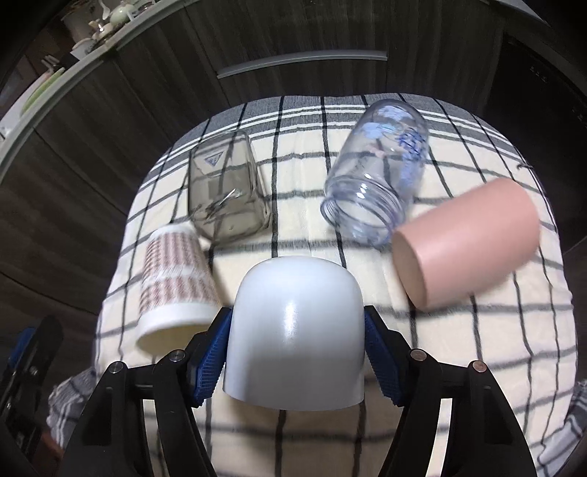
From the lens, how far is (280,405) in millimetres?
70

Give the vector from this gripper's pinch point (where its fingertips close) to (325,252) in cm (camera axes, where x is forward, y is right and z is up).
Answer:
(5.5, 2.2, 3.7)

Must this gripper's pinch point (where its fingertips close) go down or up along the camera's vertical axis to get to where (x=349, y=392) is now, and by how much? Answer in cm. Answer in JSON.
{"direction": "down", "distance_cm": 2.2}

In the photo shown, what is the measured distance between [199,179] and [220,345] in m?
0.140

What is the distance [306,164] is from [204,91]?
0.780 meters

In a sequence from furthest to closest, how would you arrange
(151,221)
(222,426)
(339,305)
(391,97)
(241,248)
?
1. (391,97)
2. (151,221)
3. (241,248)
4. (222,426)
5. (339,305)

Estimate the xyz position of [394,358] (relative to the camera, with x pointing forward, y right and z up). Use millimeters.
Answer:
(72, 36, -39)

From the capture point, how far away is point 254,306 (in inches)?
3.56

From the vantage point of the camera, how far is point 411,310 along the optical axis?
0.153 meters

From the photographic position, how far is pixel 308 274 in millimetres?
94

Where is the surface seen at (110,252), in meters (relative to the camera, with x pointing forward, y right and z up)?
(0.638, -0.696, 0.000)

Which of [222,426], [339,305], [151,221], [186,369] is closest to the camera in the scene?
[186,369]

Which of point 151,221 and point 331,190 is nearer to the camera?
point 331,190

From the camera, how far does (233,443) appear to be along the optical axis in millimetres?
128

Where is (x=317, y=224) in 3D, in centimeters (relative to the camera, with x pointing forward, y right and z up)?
(19.6, 1.8, 2.5)

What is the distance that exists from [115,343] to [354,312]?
261 mm

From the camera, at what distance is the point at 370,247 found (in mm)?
179

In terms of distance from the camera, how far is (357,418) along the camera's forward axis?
12.5cm

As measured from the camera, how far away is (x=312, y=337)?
82 mm

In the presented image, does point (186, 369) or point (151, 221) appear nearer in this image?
point (186, 369)

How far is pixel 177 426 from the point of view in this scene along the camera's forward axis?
41 millimetres

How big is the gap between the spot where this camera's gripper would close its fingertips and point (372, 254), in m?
0.084

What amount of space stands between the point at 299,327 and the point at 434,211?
11.1 cm

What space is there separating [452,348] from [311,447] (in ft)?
0.424

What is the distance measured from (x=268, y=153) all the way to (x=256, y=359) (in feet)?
0.754

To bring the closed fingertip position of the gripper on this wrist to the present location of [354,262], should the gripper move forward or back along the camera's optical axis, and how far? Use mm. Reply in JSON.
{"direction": "forward", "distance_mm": 47}
